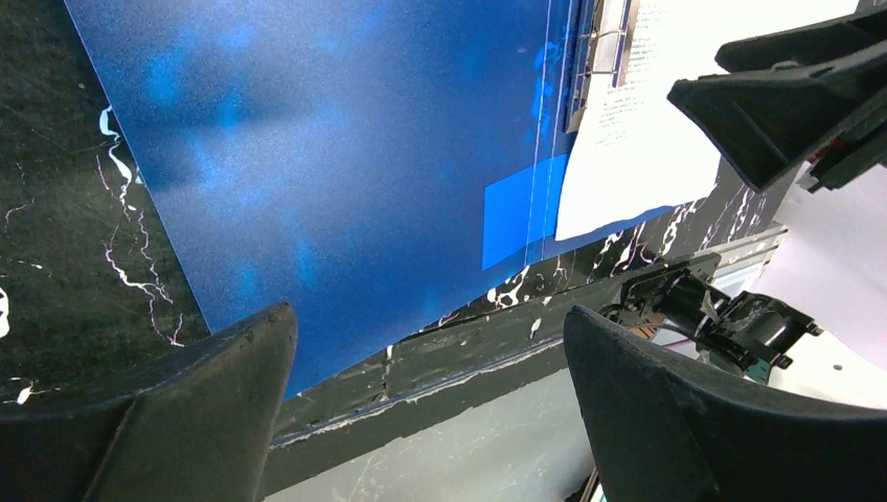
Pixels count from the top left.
The distance from the fingertips to the blue cover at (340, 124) is 5.2 inches.
